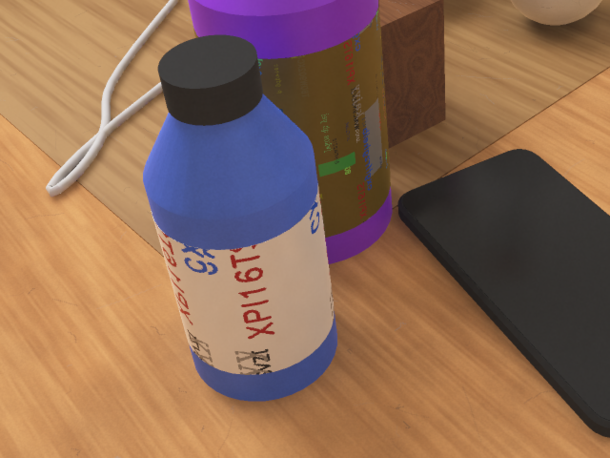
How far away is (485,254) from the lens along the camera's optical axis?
0.383 metres

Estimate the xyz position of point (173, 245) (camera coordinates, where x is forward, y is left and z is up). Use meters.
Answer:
(0.309, 0.042, -0.005)

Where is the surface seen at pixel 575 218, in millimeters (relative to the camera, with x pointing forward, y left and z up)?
(393, -110, 4)

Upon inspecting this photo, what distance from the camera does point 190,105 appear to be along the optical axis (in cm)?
28.1

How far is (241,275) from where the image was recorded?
307 millimetres

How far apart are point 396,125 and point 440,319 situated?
114 mm

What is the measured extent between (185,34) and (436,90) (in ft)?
0.573

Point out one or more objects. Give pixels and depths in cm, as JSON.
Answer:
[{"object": "bottle", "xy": [240, 224], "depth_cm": 29.4}]

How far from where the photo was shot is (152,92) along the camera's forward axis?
50.7 centimetres

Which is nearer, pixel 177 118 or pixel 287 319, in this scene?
pixel 177 118

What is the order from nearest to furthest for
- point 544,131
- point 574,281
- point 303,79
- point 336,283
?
point 303,79
point 574,281
point 336,283
point 544,131

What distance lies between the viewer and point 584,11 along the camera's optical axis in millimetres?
498

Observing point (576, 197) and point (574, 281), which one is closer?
point (574, 281)

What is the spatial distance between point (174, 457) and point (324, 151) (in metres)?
0.124

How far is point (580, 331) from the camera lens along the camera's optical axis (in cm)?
34.8

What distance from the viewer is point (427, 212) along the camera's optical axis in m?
0.406

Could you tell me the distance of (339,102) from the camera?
35.1 centimetres

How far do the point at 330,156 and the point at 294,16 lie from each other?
0.061 metres
